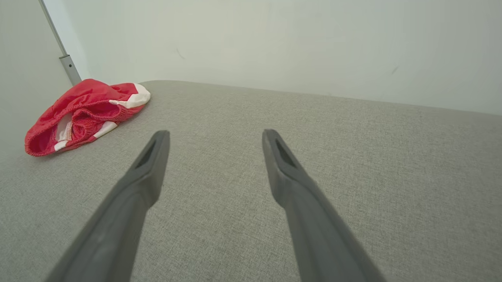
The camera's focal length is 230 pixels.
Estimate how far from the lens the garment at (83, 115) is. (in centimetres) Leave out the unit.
36.8

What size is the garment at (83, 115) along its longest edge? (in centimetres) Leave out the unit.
22.9

